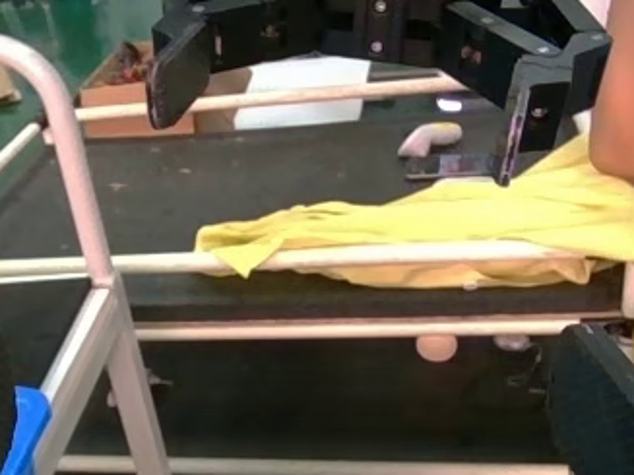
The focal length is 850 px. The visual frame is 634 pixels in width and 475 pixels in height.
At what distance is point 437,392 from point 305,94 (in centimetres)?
68.3

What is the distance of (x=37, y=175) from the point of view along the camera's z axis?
5.353 ft

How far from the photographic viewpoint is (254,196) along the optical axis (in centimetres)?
151.1

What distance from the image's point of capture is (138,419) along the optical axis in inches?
33.90

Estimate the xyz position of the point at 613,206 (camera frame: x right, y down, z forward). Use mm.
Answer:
(385, -38, 1160)

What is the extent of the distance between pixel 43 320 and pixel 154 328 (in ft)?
1.60

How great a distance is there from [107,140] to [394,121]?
631 mm

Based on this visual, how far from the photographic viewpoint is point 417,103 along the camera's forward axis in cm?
190.6

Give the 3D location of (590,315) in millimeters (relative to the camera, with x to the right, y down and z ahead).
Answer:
(354, 104, 1141)

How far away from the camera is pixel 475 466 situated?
1445 mm

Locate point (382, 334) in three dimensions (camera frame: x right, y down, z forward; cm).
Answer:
(9.0, 13.8, 119.5)

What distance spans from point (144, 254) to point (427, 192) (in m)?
0.44

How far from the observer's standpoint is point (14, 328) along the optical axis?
0.72m

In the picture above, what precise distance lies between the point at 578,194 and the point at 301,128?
2.447 feet

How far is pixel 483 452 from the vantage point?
1488mm

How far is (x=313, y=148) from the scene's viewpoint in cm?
169.2

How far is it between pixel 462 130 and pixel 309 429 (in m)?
0.63

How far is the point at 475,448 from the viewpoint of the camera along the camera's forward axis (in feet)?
4.90
